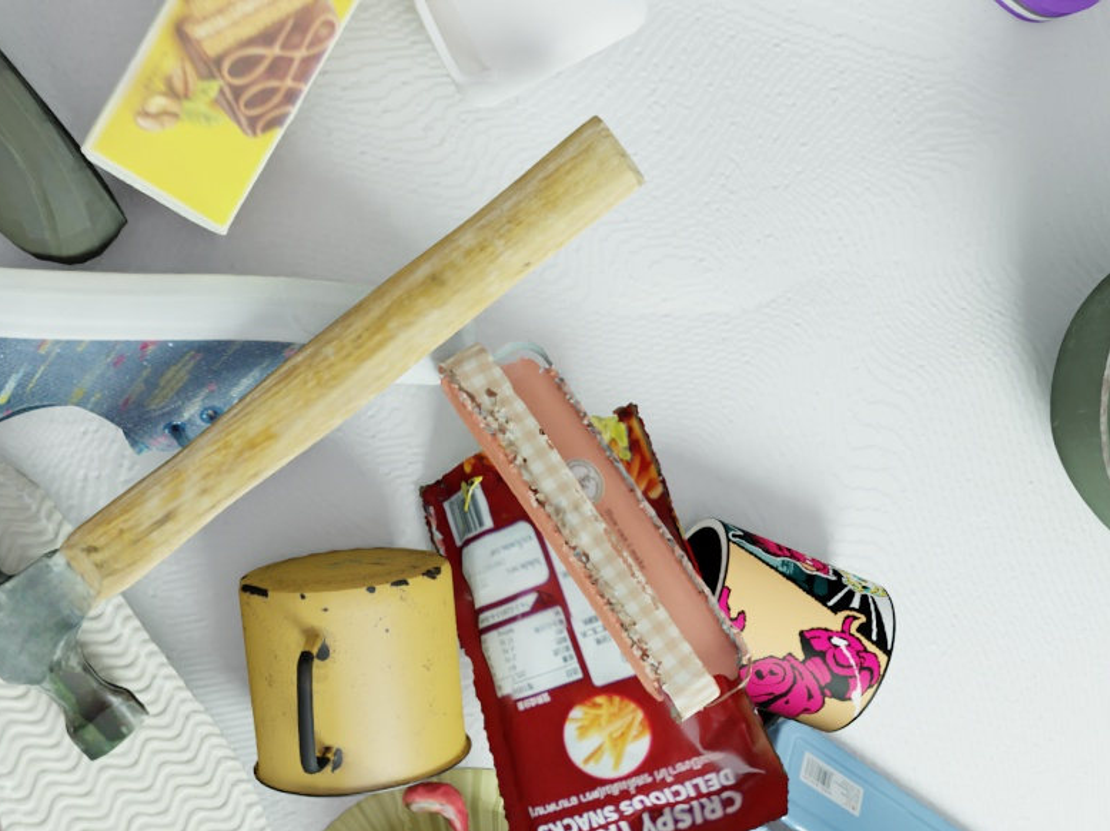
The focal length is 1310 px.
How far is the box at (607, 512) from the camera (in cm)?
55.9
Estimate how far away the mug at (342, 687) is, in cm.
59.4
